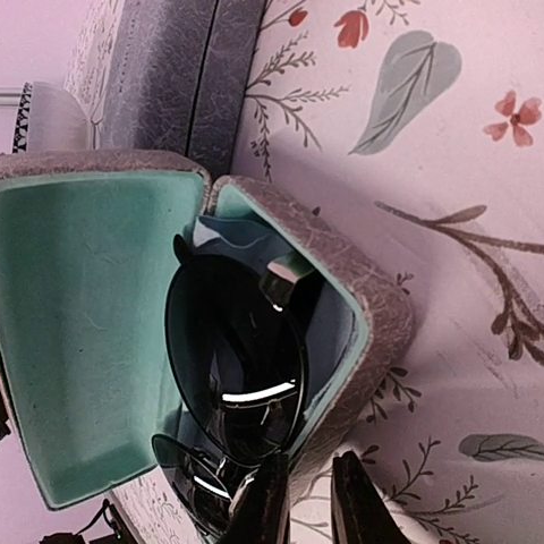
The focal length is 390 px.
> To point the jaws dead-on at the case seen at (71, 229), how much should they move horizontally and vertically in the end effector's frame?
6.2 cm to the left and 5.9 cm up.
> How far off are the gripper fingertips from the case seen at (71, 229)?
8.9 cm.
